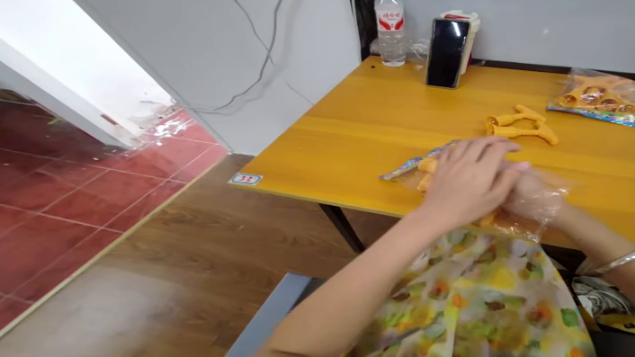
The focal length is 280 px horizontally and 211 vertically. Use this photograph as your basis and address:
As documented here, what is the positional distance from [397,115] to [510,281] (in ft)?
1.410

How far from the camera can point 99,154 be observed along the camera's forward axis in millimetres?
2221

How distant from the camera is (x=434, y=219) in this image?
0.251 metres

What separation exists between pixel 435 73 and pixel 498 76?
0.178 meters

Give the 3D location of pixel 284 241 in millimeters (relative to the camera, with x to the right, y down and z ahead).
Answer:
(-116, 325, 1221)

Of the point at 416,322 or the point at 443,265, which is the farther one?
the point at 443,265

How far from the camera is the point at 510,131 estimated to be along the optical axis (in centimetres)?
41.3

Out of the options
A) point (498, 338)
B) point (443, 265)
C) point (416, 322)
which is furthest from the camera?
point (443, 265)

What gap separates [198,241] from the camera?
1.354m

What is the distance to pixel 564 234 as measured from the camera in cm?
22.5

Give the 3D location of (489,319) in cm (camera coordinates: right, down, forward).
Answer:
(23.4, 27.0, 34.8)

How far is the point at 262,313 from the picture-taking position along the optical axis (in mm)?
427

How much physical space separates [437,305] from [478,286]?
82 millimetres

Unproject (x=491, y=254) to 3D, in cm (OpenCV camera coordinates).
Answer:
(26.6, 16.2, 39.0)

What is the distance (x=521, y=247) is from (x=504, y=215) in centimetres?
13.1

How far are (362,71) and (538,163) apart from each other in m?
0.510

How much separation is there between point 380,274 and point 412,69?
0.627m

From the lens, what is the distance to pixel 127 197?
1.934 meters

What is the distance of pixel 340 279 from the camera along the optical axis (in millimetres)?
293

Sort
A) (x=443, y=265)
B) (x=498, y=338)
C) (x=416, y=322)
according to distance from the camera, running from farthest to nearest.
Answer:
(x=443, y=265) > (x=416, y=322) > (x=498, y=338)

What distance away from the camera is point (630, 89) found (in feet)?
1.361
